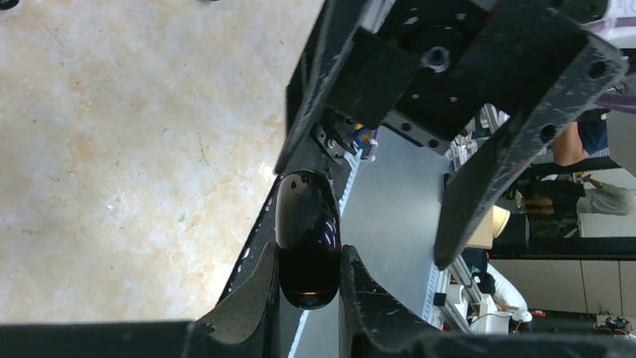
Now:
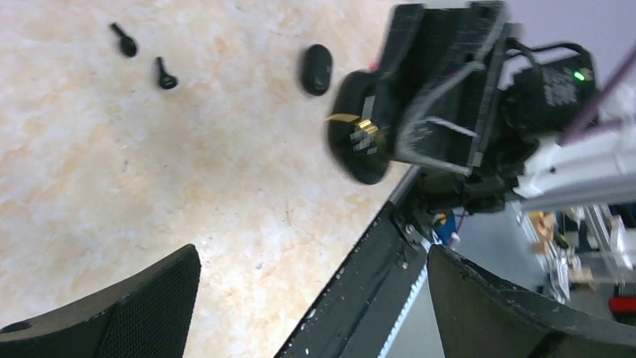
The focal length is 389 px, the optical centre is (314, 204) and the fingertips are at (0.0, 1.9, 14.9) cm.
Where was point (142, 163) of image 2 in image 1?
out of view
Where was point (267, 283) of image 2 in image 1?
[194, 234]
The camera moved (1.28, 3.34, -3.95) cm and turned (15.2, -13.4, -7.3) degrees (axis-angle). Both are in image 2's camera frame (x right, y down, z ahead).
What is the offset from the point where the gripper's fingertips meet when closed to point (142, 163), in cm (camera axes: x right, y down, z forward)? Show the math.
In image 1: out of view, so can't triangulate
Depth by eye ≈ 33.1 cm
Right of the camera = (x − centre x) × depth ÷ focal length = (142 − 314) × 33.1 ÷ 389 = -14.6 cm
Down from the camera = (y − centre y) × depth ÷ focal length = (163 − 204) × 33.1 ÷ 389 = -3.5 cm
Offset = (right, down, depth) − fingertips = (-14.6, -3.5, 33.1) − (0.0, 1.9, 14.9) = (-14.6, -5.4, 18.2) cm
Is that point where the fingertips would close? no
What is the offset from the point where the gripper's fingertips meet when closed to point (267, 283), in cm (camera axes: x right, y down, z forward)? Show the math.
In image 1: (194, 234)
Lens distortion: small
With the camera's turn undone = (194, 234) rotated by (-15.2, 13.4, 7.3) degrees = (276, 329)
Parallax in y = 329 − 283 = 46 px
Pixels from centre = 329 − 204 = 125 px
Depth = (focal length × move down − pixels from centre × move ahead) ÷ parallax = (389 × 3.34 − 125 × (-3.95)) ÷ 46 = (1299.26 − (-493.75)) ÷ 46 = 1793.01 ÷ 46 = 39.0 cm
Right of the camera = (x − centre x) × depth ÷ focal length = (267 − 314) × 39.0 ÷ 389 = -4.7 cm
Down from the camera = (y − centre y) × depth ÷ focal length = (283 − 204) × 39.0 ÷ 389 = 7.9 cm
Offset = (right, down, depth) − fingertips = (-4.7, 7.9, 39.0) − (0.0, 1.9, 14.9) = (-4.7, 6.0, 24.1) cm
Is that point where the fingertips would close? no
